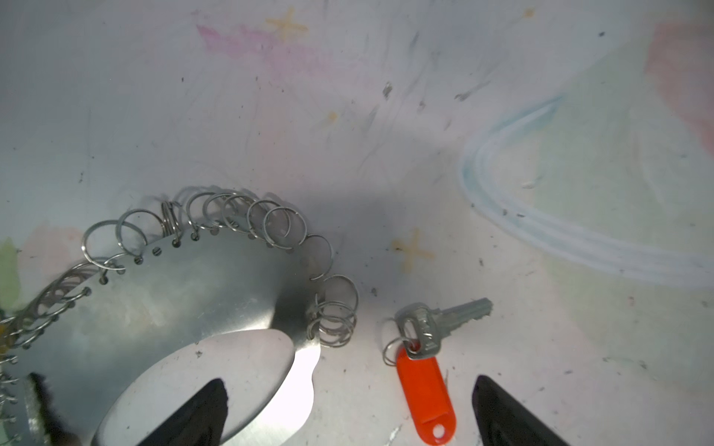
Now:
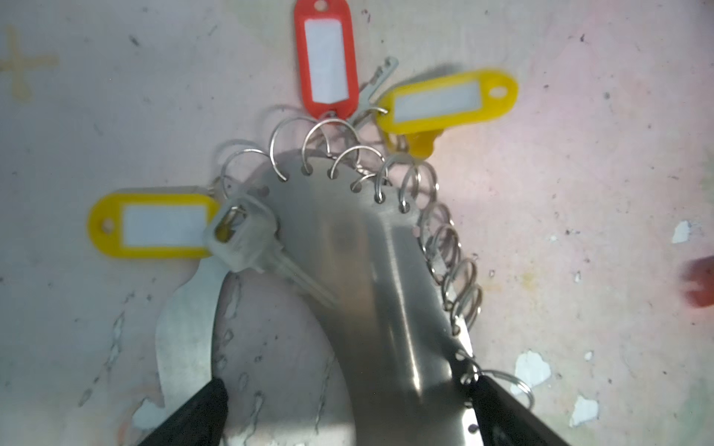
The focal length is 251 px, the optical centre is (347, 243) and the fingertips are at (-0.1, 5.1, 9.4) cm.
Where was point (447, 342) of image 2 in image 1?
out of view
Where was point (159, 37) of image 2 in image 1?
[495, 265]
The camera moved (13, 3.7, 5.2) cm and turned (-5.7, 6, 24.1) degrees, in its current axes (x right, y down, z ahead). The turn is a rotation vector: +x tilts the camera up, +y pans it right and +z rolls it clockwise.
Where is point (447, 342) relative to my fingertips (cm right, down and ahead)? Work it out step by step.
In image 1: out of view, so can't triangulate
Depth ~ 10.2 cm
Right of the camera ~ 4.1 cm
Down from the camera ~ 3.7 cm
From the fingertips = (right, down, depth) - fingertips = (4.1, 3.7, 10.2) - (-0.1, 5.1, 9.4) = (4.2, -1.4, 0.8) cm
Between the fingers? maybe
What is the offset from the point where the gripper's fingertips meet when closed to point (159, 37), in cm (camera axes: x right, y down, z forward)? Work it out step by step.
In image 1: (495, 265)
Lens distortion: small
Corrected for the turn = (495, 265) rotated by (5.7, -6, -24.1) degrees = (454, 186)
Parallax in x = 454 - 159 = 295 px
Pixels from centre = 454 - 347 = 107 px
Depth = (focal length * move right - pixels from centre * move ahead) / parallax = (251 * 13 - 107 * 5.2) / 295 = (3263 - 556.4) / 295 = 2706.6 / 295 = 9.2 cm
Right of the camera ~ -6.8 cm
Down from the camera ~ -7.1 cm
From the fingertips = (right, down, depth) - fingertips = (-6.8, -7.1, 9.2) - (-0.1, 5.1, 9.4) = (-6.7, -12.2, -0.2) cm
Between the fingers? no
